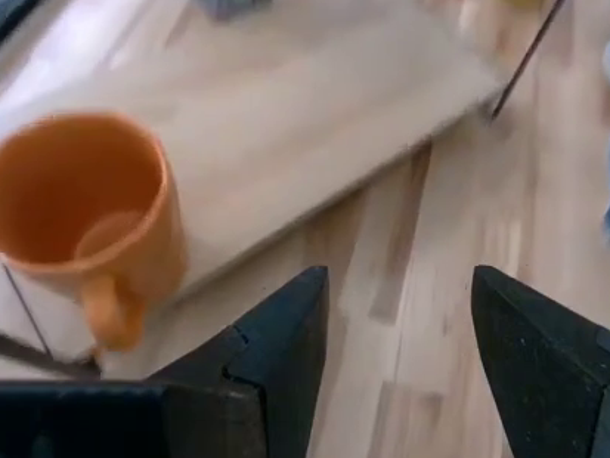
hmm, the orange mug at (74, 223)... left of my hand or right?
Left.
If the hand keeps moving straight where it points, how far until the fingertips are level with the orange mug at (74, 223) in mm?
About 167 mm.
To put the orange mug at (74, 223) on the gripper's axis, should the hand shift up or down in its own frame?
Down.
